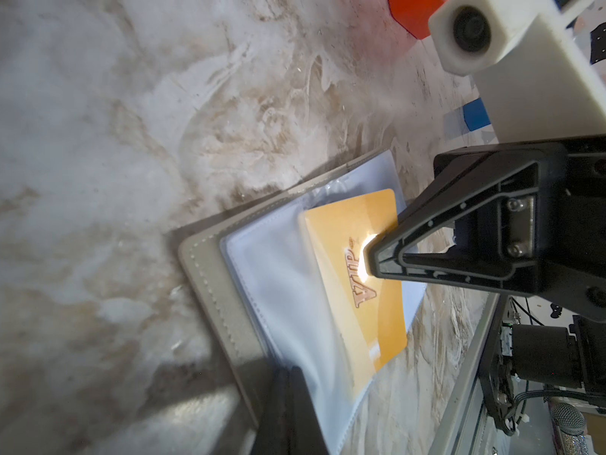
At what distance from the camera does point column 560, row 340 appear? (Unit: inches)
11.8 in.

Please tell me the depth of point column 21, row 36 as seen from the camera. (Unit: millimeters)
64 mm.

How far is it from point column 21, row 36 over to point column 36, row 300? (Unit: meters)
0.063 m.

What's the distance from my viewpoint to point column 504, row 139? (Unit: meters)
0.157 m.

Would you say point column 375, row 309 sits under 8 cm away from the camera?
No.

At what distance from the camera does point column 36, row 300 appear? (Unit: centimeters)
5.7 cm.

